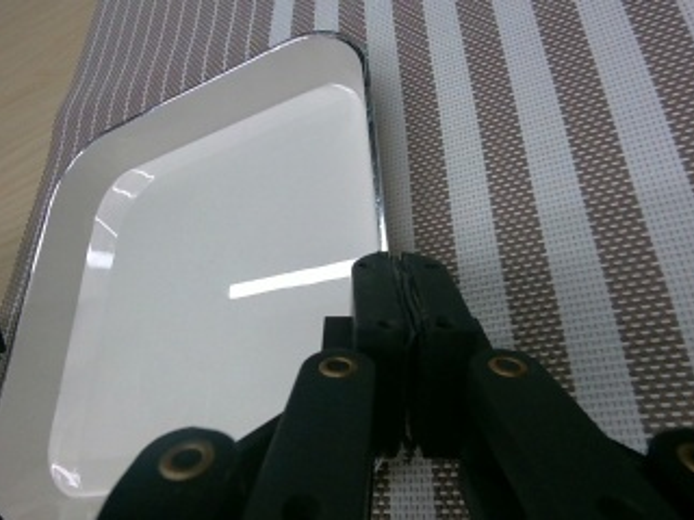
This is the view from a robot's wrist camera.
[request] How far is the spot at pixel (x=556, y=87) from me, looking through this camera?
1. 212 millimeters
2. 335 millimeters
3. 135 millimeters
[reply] 3
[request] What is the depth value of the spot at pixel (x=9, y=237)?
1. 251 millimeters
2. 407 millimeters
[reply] 1
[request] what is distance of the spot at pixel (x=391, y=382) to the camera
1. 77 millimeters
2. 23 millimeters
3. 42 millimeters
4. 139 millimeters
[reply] 1
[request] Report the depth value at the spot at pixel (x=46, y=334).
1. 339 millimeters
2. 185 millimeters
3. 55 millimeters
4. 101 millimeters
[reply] 2
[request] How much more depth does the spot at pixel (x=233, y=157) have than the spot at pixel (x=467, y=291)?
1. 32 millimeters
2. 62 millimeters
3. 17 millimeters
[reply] 2
